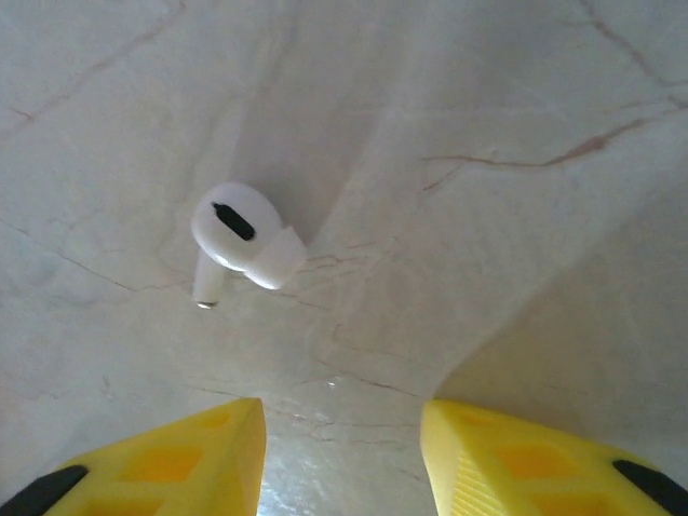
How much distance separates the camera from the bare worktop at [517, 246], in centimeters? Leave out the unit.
6.9
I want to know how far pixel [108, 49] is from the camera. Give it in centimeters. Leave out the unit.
8.8
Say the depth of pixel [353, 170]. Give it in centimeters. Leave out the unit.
7.6
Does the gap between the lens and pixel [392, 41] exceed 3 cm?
yes
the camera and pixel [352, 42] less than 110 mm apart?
yes
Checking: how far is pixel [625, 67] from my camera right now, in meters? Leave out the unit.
0.055
